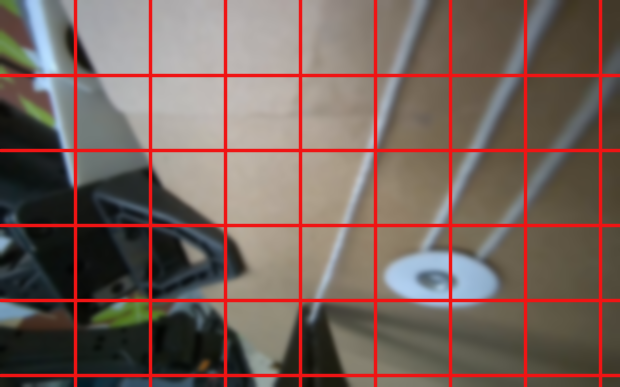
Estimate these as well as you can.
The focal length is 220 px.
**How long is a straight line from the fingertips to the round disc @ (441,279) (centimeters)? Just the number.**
6.2

